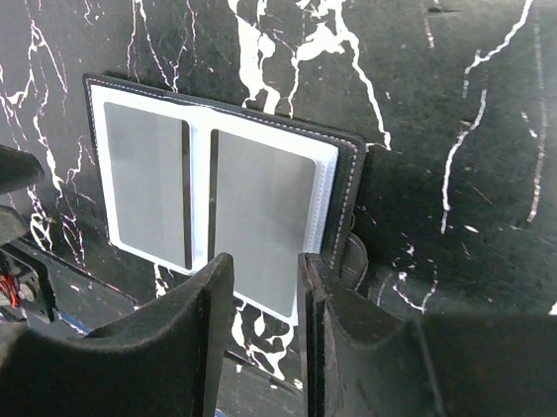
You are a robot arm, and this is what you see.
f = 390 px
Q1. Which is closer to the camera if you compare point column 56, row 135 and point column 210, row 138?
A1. Point column 210, row 138.

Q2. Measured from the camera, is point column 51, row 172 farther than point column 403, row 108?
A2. Yes.

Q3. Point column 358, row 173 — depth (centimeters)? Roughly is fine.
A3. 16 centimeters.

